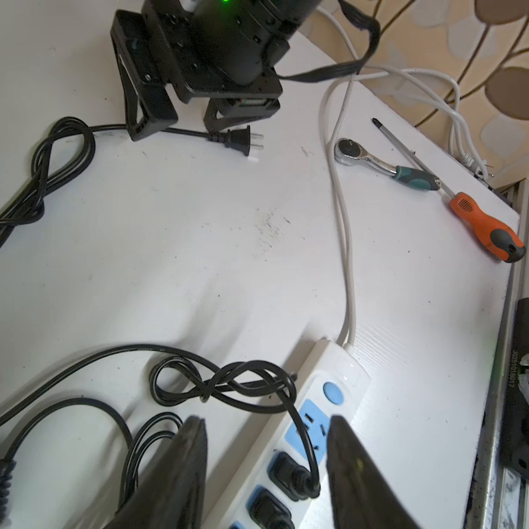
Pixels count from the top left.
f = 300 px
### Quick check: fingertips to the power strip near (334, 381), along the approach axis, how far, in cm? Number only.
11.7

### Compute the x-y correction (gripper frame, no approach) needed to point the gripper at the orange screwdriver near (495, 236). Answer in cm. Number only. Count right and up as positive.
(29.1, -5.2)

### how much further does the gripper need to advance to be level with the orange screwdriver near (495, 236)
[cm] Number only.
28.6

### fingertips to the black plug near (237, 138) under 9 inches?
no

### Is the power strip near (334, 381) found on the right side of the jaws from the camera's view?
yes

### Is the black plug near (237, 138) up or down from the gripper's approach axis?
up

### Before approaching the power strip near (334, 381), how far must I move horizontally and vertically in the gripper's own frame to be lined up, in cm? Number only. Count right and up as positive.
(5.7, -10.7)

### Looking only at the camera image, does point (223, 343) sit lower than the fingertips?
no

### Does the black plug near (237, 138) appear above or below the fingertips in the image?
above

